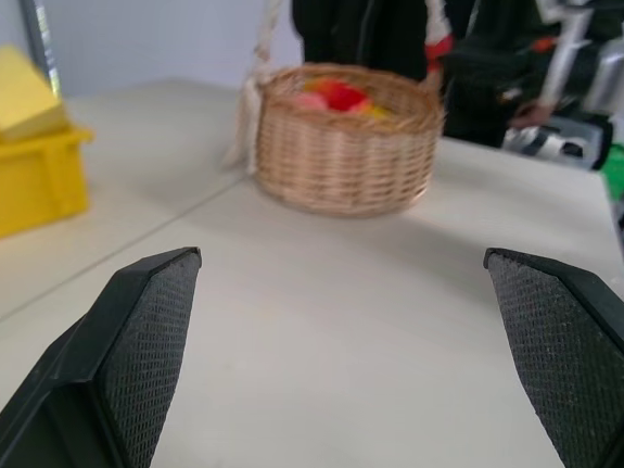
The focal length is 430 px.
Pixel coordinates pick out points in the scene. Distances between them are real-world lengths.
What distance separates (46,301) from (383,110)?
1.278 feet

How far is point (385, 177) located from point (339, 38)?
496 mm

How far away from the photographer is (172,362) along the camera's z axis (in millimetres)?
83

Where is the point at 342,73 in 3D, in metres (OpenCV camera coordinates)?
(0.037, -0.194, 0.515)

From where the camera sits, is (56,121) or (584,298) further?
(56,121)

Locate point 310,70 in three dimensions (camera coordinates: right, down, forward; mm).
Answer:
(-1, -193, 502)

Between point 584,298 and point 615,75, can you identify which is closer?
point 584,298

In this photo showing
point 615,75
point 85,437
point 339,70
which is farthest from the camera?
point 339,70

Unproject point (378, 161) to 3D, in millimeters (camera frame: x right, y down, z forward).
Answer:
(60, -67, 393)

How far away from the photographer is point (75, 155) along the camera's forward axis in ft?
1.19

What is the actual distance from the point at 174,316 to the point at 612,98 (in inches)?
14.63

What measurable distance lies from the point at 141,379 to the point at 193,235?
0.998ft

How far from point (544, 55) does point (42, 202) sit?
43.1cm

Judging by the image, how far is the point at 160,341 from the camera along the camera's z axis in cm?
7.7

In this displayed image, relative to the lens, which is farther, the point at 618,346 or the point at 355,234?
the point at 355,234

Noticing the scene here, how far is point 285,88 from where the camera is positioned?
473 mm

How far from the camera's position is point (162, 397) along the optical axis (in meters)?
0.08

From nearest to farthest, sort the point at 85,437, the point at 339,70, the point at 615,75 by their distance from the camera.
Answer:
the point at 85,437
the point at 615,75
the point at 339,70

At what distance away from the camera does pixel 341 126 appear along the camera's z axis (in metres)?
0.37

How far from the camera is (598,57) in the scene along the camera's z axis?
326 mm

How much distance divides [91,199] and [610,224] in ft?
1.79

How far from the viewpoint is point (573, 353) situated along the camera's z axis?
72 mm

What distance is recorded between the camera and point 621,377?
2.40 inches
